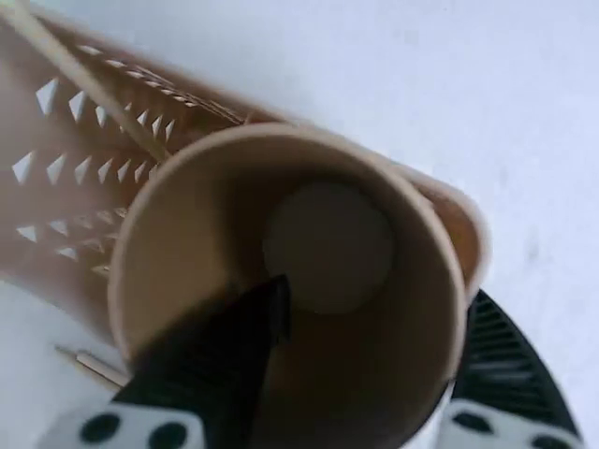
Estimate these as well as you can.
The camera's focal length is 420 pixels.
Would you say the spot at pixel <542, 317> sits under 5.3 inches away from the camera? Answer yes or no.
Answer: no
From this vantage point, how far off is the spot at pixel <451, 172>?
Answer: 10.3 inches
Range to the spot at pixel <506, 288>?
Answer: 10.4 inches
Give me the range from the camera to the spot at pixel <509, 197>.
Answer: 10.3 inches
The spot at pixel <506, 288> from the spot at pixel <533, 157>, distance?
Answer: 3.2 inches
